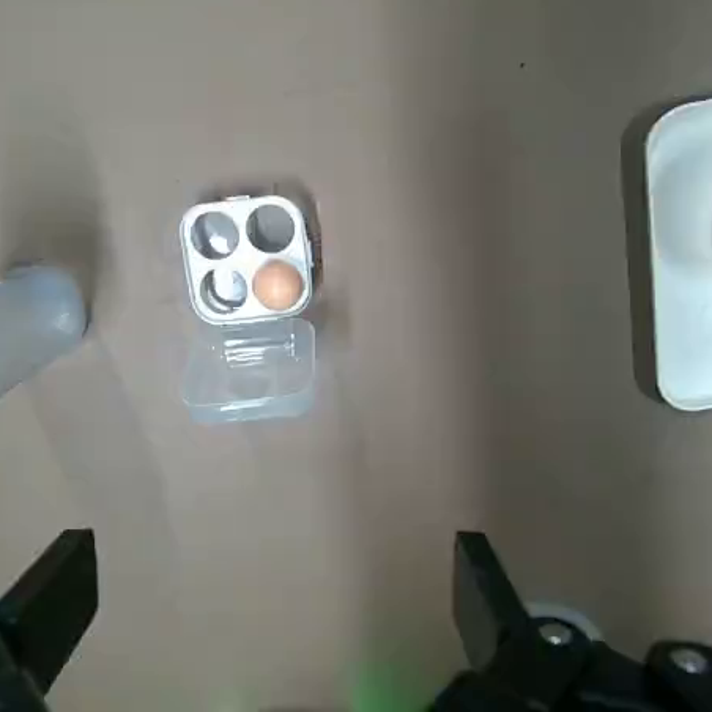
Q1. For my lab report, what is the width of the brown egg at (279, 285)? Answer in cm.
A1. Roughly 4.0 centimetres

